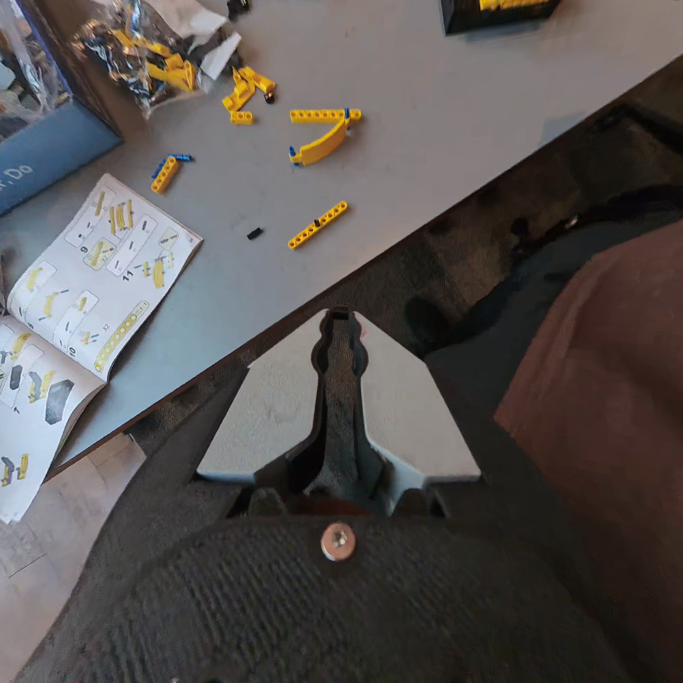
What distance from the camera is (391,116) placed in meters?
0.294

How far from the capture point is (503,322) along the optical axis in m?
0.251

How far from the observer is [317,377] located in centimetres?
9.4

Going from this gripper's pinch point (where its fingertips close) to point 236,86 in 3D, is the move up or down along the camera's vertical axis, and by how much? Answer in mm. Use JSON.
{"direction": "up", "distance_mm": 243}

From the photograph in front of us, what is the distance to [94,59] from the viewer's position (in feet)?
0.940

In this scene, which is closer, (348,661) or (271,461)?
(348,661)

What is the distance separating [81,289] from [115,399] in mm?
118

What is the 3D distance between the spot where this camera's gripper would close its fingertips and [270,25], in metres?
0.352

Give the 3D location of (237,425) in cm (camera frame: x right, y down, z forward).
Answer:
(-2.8, 2.2, 7.6)

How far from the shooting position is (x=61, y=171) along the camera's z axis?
29.4 cm

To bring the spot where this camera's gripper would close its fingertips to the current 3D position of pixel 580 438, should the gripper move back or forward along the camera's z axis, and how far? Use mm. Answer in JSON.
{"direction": "back", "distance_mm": 30}

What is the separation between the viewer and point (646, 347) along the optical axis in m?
0.131

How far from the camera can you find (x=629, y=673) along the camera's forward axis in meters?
0.040

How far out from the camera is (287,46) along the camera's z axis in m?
0.297

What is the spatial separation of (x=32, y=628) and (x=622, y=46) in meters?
2.045

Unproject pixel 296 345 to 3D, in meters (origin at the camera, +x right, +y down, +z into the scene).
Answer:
(-0.017, 0.001, 0.106)

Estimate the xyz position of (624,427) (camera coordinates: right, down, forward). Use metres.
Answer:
(0.114, 0.035, 0.116)

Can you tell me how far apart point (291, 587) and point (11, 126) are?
43.8 cm

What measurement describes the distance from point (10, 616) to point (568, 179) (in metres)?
2.458

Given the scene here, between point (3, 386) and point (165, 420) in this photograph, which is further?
point (165, 420)

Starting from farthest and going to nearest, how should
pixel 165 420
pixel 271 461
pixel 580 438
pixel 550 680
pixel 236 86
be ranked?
pixel 165 420
pixel 236 86
pixel 580 438
pixel 271 461
pixel 550 680

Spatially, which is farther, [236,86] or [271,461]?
[236,86]

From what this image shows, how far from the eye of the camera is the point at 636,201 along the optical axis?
586 mm

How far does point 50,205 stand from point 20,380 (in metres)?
0.185

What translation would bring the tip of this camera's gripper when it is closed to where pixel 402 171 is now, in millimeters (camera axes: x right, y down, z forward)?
(63, -158, 141)

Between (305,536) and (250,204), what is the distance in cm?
31.7

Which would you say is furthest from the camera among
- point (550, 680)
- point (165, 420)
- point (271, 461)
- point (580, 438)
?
point (165, 420)
